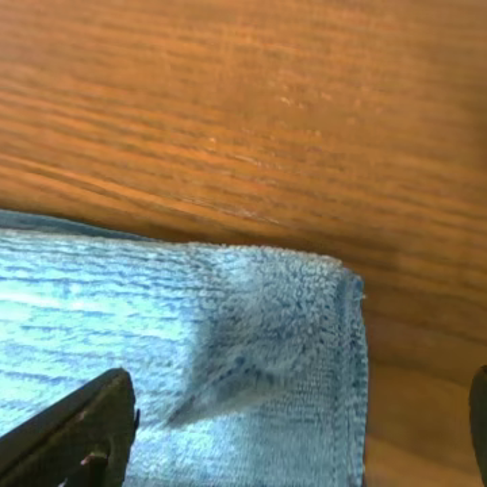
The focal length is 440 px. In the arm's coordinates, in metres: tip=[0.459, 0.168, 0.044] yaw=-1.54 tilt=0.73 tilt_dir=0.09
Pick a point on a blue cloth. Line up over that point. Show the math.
Blue cloth: pixel (22, 302)
Where the gripper would land: (303, 395)
Error right in the picture ≈ -0.084 m
Error up in the picture ≈ 0.026 m
Picture right, in the arm's axes = (cos(yaw), sin(yaw)) = (cos(-1.54), sin(-1.54)) = (0.031, -1.000)
Picture up, in the arm's axes = (-sin(yaw), cos(yaw)) = (1.000, 0.031)
Move = error right × picture right + error up × picture up = -0.084 × (0.031, -1.000) + 0.026 × (1.000, 0.031) = (0.023, 0.085) m
Goal = tip + move = (0.459, 0.168) + (0.023, 0.085) = (0.482, 0.253) m
Length of the move = √(0.023² + 0.085²) = 0.088 m
Lined up before moving (within 0.02 m)? 0.088 ≥ 0.02, so no
